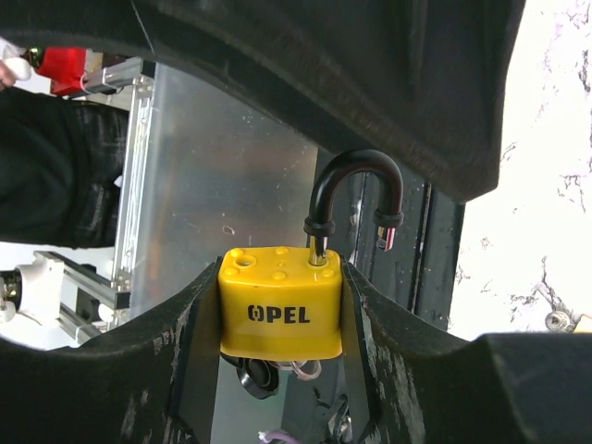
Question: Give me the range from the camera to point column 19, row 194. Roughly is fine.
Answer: 33 inches.

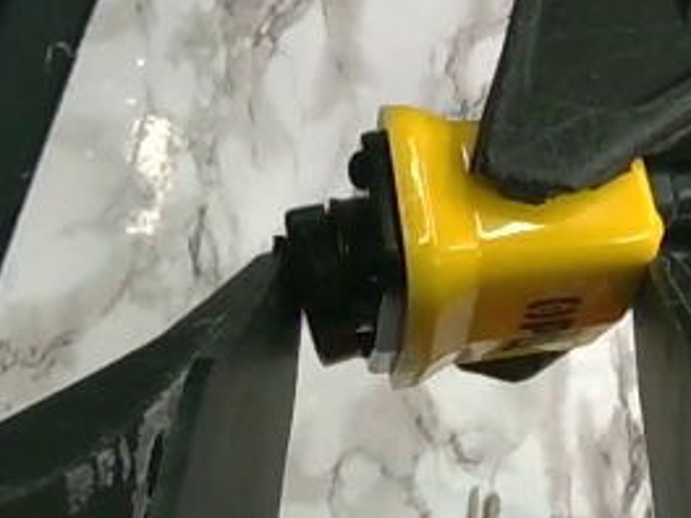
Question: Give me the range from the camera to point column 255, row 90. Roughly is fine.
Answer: 19 inches.

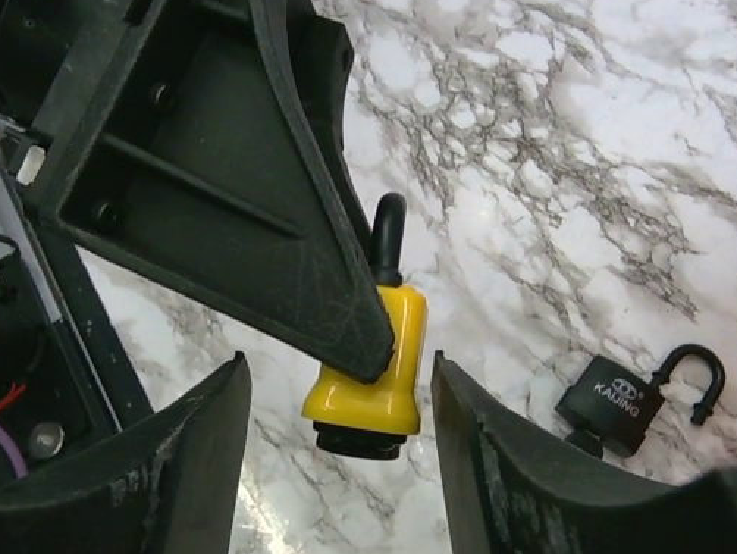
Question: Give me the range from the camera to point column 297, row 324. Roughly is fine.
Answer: 5 inches.

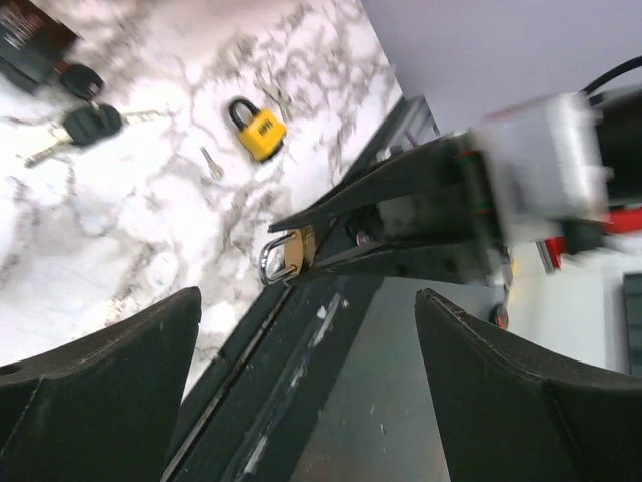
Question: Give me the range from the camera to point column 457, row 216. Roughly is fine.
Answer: 8 inches.

